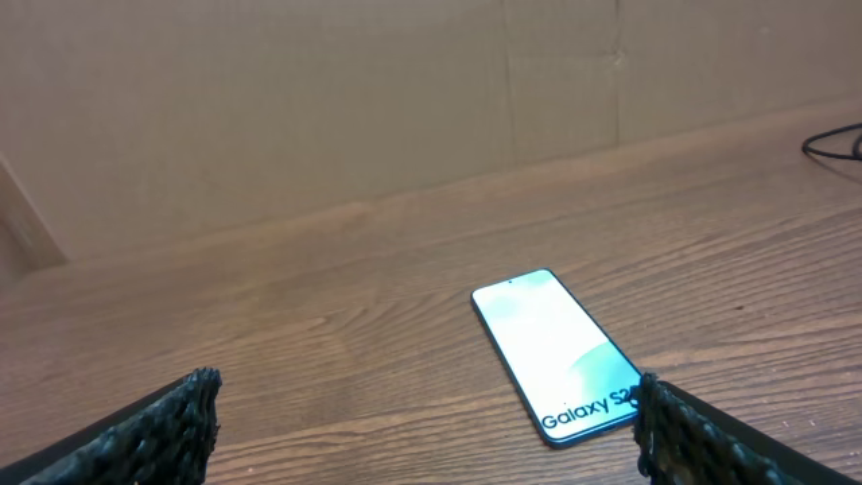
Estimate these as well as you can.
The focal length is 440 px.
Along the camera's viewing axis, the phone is 284 mm out.
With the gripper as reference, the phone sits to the right.
